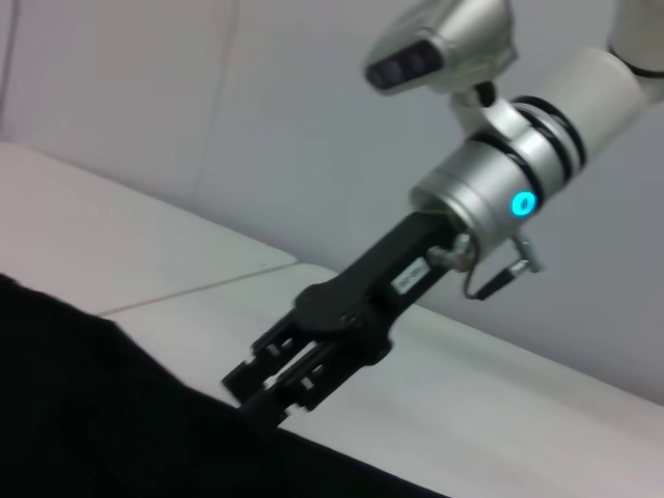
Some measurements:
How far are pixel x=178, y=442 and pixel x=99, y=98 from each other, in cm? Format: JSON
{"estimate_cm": 75.6}
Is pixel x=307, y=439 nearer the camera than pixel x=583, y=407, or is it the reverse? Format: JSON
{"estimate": "pixel x=307, y=439"}
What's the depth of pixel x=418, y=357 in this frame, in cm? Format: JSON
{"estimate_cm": 65.4}
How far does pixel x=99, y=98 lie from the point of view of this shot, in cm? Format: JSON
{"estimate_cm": 99.4}
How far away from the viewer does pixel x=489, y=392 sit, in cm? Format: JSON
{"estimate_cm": 61.8}
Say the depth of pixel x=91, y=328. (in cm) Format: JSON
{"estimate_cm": 49.6}
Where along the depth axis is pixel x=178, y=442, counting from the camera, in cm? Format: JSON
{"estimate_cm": 38.2}
